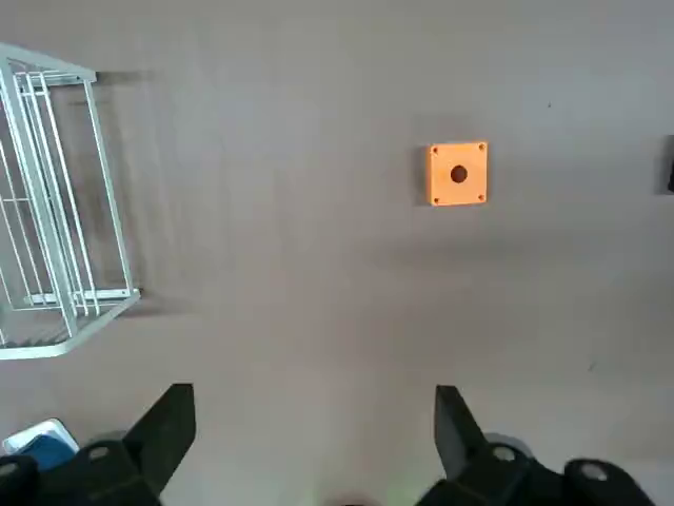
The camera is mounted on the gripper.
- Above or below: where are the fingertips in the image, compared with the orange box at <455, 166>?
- below
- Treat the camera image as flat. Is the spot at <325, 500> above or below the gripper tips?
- below
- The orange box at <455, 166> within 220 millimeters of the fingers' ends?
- no
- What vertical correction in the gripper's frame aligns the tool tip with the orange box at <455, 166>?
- 122 millimeters up
